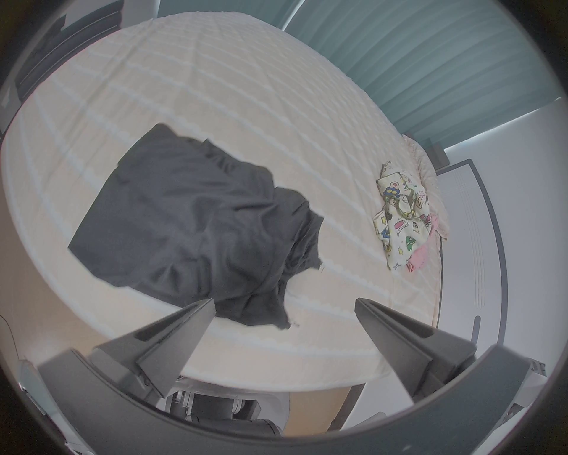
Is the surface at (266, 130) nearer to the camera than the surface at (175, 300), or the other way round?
The surface at (175, 300)
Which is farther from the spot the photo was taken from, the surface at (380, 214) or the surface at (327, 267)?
The surface at (380, 214)
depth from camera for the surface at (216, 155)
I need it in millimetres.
184 millimetres
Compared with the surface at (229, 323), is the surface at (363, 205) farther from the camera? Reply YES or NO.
YES
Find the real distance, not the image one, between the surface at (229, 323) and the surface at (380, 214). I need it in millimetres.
406 millimetres
